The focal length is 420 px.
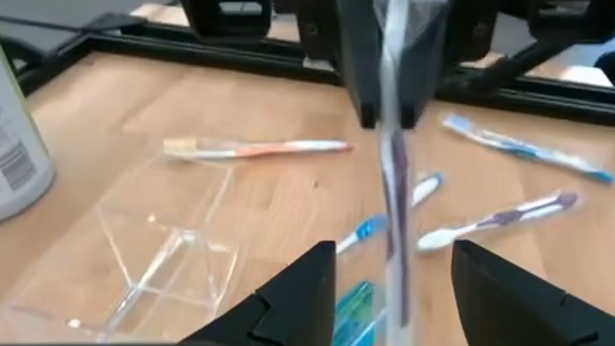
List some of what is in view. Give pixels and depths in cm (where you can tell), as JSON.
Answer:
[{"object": "blue toothpaste tube", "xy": [353, 325], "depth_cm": 26.7}, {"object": "clear plastic bag", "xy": [163, 262]}]

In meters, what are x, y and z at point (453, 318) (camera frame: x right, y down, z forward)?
(0.103, 0.103, 0.286)

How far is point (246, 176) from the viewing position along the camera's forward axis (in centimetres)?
39.8

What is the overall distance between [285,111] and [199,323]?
0.877ft

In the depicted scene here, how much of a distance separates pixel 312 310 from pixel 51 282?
29.5cm

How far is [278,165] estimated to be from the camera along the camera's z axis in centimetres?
41.1

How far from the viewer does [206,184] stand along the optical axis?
0.389 m

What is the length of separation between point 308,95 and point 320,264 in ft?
1.439

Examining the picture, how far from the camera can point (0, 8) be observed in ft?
9.128

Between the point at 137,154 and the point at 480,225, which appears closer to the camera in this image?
the point at 480,225

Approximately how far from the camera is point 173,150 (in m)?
0.424

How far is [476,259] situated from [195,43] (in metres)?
0.551

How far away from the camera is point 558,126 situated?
1.579 feet

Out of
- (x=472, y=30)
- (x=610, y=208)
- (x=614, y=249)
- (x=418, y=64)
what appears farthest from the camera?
(x=610, y=208)

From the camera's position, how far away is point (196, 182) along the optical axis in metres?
0.388

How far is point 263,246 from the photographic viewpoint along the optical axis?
0.334 m

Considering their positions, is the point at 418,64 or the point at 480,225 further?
the point at 480,225

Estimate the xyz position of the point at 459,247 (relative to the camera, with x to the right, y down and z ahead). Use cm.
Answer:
(3.7, 1.8, 9.8)
